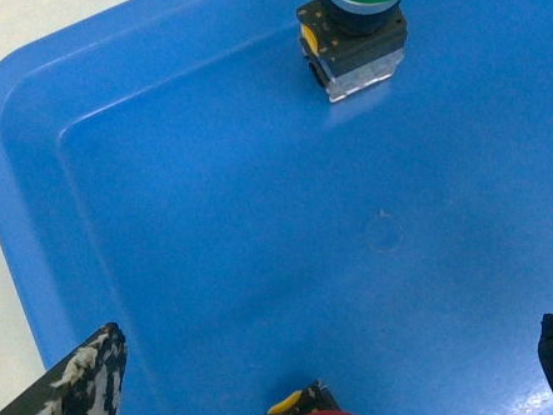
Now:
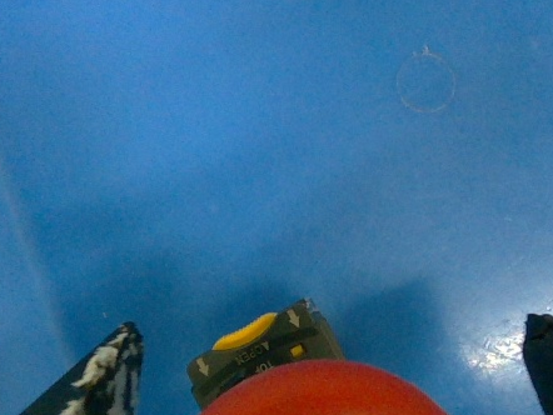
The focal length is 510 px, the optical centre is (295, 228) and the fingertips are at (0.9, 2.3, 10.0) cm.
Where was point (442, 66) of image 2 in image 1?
[393, 222]
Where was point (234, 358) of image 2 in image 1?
out of view
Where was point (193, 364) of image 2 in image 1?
out of view
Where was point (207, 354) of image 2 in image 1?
out of view
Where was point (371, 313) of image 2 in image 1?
[362, 392]
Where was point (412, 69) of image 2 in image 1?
[374, 225]
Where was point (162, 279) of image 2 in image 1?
[230, 371]
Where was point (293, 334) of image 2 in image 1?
[312, 402]
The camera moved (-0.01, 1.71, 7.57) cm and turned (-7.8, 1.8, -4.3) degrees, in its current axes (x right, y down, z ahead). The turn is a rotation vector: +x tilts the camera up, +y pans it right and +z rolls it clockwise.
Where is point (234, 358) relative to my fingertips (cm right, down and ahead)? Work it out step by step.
Same point in image 1: out of view, so can't triangulate
Estimated depth ≈ 10.9 cm
Right of the camera = (x − centre x) × depth ÷ focal length = (234 − 295) × 10.9 ÷ 510 = -1.3 cm
Down from the camera = (y − centre y) × depth ÷ focal length = (358 − 228) × 10.9 ÷ 510 = 2.8 cm
From the fingertips = (right, down, depth) − fingertips = (-1.3, 2.8, 10.9) − (0.9, 2.3, 10.0) = (-2.2, 0.5, 0.9) cm
Is that point where the fingertips would close? maybe
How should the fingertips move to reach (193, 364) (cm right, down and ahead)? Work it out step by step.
Same point in image 1: out of view, so can't triangulate
Estimated depth ≈ 11.0 cm
Right of the camera = (x − centre x) × depth ÷ focal length = (193 − 295) × 11.0 ÷ 510 = -2.2 cm
Down from the camera = (y − centre y) × depth ÷ focal length = (364 − 228) × 11.0 ÷ 510 = 2.9 cm
From the fingertips = (right, down, depth) − fingertips = (-2.2, 2.9, 11.0) − (0.9, 2.3, 10.0) = (-3.1, 0.6, 1.0) cm
Is that point where the fingertips would close? maybe
